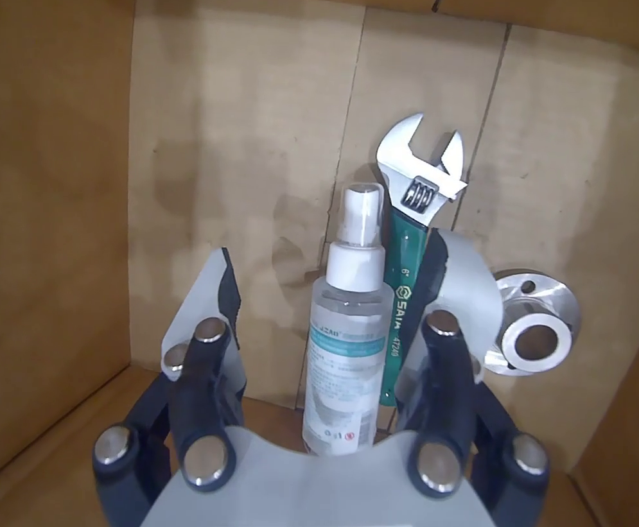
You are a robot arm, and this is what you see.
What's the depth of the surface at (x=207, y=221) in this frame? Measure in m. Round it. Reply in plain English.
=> The distance from the camera to the surface at (x=207, y=221) is 0.17 m.
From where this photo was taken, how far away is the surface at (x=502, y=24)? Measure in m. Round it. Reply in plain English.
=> The surface at (x=502, y=24) sits 0.12 m from the camera.
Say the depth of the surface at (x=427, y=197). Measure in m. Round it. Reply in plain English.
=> Seen from the camera, the surface at (x=427, y=197) lies at a depth of 0.14 m.
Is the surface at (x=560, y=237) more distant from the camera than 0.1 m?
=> yes
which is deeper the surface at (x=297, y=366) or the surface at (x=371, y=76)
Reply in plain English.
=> Comparing the surface at (x=297, y=366) with the surface at (x=371, y=76), the object at greater depth is the surface at (x=297, y=366).
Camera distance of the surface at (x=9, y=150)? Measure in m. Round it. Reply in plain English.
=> Measured from the camera, the surface at (x=9, y=150) is 0.11 m away.
